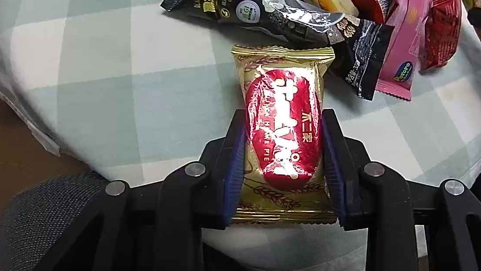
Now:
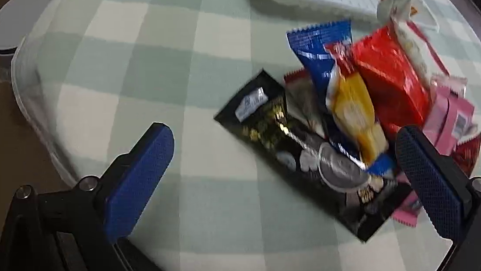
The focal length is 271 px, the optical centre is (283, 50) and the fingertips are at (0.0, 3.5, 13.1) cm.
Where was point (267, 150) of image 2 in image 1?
[224, 10]
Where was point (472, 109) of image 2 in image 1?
out of view
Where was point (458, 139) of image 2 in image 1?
out of view
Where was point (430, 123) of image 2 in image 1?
out of view
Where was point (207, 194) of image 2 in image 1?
[161, 88]
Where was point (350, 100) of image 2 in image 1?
out of view
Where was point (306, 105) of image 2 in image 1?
out of view
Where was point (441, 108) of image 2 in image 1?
out of view
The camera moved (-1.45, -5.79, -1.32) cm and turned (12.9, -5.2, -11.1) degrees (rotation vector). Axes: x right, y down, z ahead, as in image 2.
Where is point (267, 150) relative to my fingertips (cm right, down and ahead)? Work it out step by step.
In image 1: (224, 10)
Lens distortion: too large to triangulate
Depth by eye ≈ 20.2 cm
Right of the camera ≈ -1.2 cm
Down from the camera ≈ 7.8 cm
From the fingertips = (right, down, depth) - fingertips = (-1.2, 7.8, 20.2) - (0.0, 3.5, 13.1) = (-1.2, 4.3, 7.1) cm
Is that point where the fingertips would close? no
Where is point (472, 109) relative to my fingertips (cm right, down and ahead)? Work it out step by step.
In image 1: out of view, so can't triangulate
Depth by eye ≈ 20.9 cm
Right of the camera ≈ 18.2 cm
Down from the camera ≈ 5.6 cm
From the fingertips = (right, down, depth) - fingertips = (18.2, 5.6, 20.9) - (0.0, 3.5, 13.1) = (18.2, 2.1, 7.8) cm
Is that point where the fingertips would close? no
